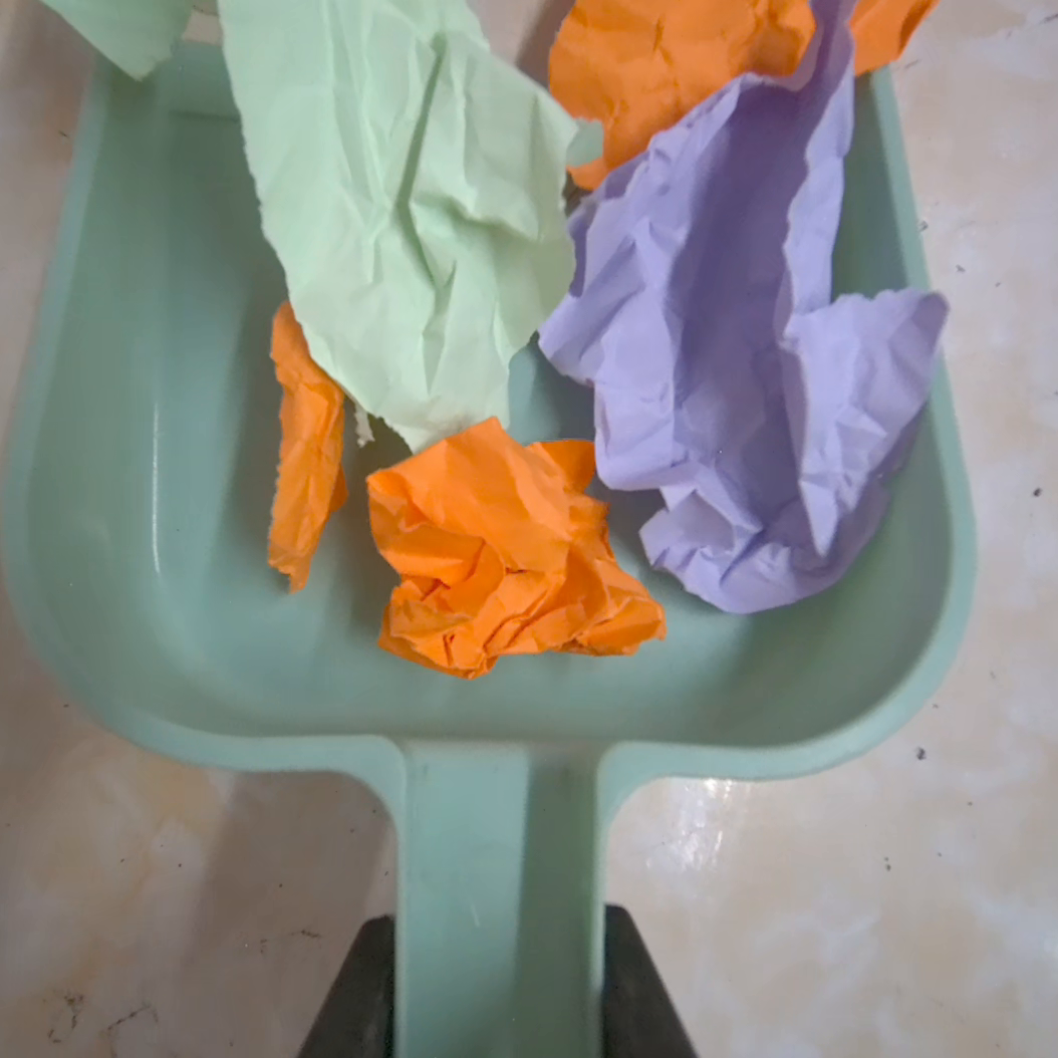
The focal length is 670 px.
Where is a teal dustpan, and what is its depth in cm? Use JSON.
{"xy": [163, 278], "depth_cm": 12.4}
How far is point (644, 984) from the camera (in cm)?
7.8
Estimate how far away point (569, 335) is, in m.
0.13
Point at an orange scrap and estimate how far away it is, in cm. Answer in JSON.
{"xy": [490, 529], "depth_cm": 10.6}
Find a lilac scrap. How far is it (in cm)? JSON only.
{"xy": [758, 382], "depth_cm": 12.4}
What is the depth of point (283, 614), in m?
0.12
